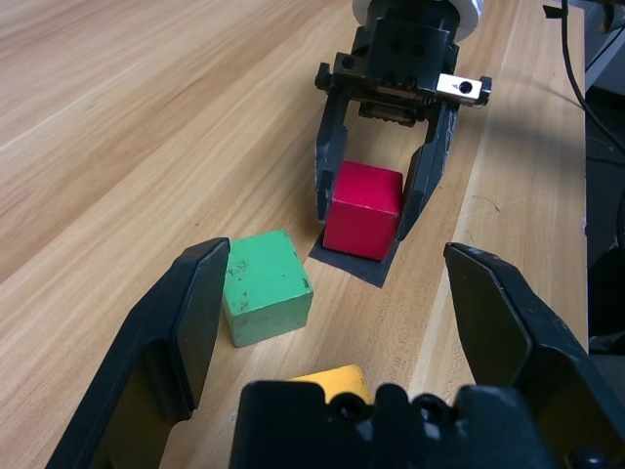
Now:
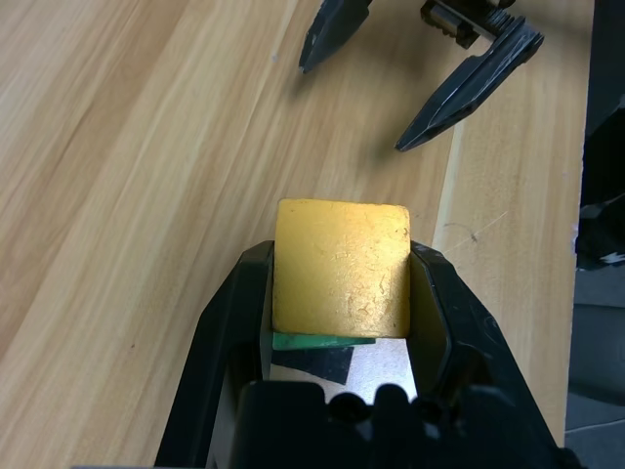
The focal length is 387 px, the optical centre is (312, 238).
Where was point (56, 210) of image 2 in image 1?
[157, 129]
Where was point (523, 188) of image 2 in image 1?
[538, 185]
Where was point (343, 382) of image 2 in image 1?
[379, 285]
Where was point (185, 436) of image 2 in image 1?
on the gripper
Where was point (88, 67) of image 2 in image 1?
[205, 59]
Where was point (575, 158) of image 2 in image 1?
[580, 175]
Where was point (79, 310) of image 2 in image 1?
[158, 192]
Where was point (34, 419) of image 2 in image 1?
[97, 258]
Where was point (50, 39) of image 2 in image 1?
[181, 40]
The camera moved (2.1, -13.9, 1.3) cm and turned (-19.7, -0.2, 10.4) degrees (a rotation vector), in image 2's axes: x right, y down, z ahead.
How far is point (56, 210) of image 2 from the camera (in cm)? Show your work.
Match in image 1: (157, 129)
Lens distortion: small
Corrected for the turn = (157, 129) rotated by (19.7, 0.2, -10.4) degrees = (100, 2)
Parallax in y = 2 - 210 = -208 px
Pixels from centre = 2 - 238 = -236 px
Depth = (focal length * move down - pixels from centre * move ahead) / parallax = (387 * (-13.9) - (-236) * 1.3) / (-208) = (-5379.3 - (-306.8)) / (-208) = -5072.5 / (-208) = 24.4 cm
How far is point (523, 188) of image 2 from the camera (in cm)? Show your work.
Match in image 1: (538, 185)
Lens distortion: small
Corrected for the turn = (538, 185) rotated by (19.7, 0.2, -10.4) degrees = (543, -12)
Parallax in y = -12 - 188 = -200 px
Pixels from centre = -12 - 238 = -250 px
Depth = (focal length * move down - pixels from centre * move ahead) / parallax = (387 * (-13.9) - (-250) * 1.3) / (-200) = (-5379.3 - (-325)) / (-200) = -5054.3 / (-200) = 25.3 cm
